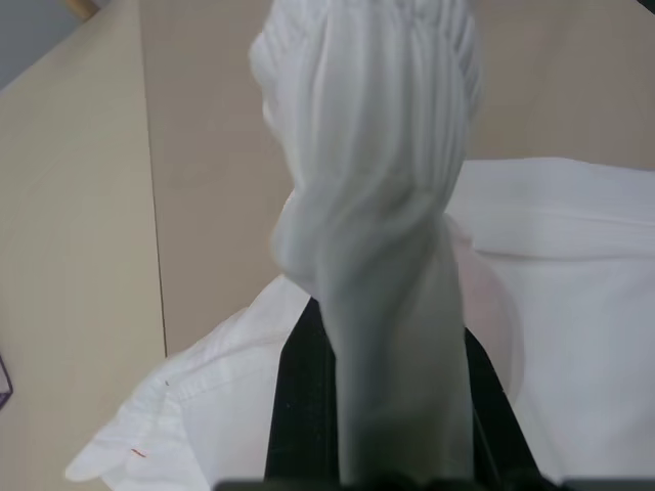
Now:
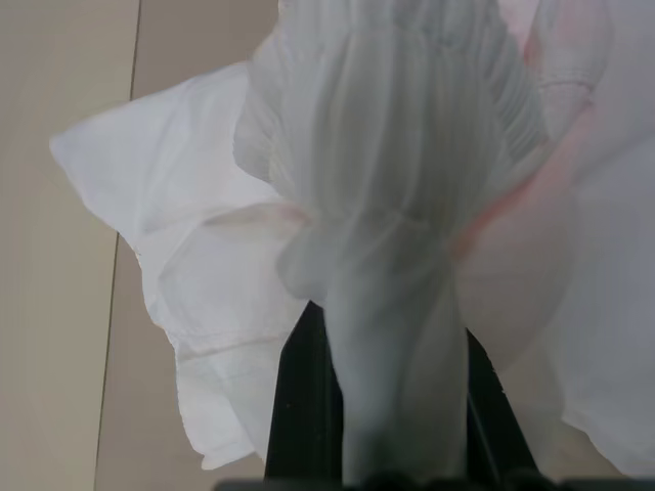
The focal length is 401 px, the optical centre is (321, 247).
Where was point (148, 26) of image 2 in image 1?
[169, 301]
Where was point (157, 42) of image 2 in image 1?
[180, 316]
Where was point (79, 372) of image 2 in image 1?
out of view
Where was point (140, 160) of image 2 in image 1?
[208, 448]
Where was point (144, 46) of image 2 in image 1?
[169, 319]
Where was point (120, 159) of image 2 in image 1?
[188, 448]
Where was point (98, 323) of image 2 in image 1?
out of view
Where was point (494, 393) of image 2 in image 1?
on the gripper
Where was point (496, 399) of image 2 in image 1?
on the gripper
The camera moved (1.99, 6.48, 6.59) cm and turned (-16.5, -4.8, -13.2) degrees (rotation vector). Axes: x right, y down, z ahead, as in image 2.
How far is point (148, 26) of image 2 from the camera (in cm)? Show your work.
Same point in image 1: (169, 301)
Lens distortion: small
Without the rotation = (169, 301) rotated by (16.5, 4.8, 13.2) degrees = (209, 154)
Parallax in y = 154 - 26 = 128 px
Pixels from centre = 154 - 247 = -93 px
Depth = (focal length * move down - pixels from centre * move ahead) / parallax = (401 * 6.48 - (-93) * 6.59) / 128 = (2598.48 - (-612.87)) / 128 = 3211.35 / 128 = 25.1 cm
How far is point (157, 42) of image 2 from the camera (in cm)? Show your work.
Same point in image 1: (180, 316)
Lens distortion: small
Without the rotation = (180, 316) rotated by (16.5, 4.8, 13.2) degrees = (218, 171)
Parallax in y = 171 - 42 = 129 px
Pixels from centre = 171 - 247 = -76 px
Depth = (focal length * move down - pixels from centre * move ahead) / parallax = (401 * 6.48 - (-76) * 6.59) / 129 = (2598.48 - (-500.84)) / 129 = 3099.32 / 129 = 24.0 cm
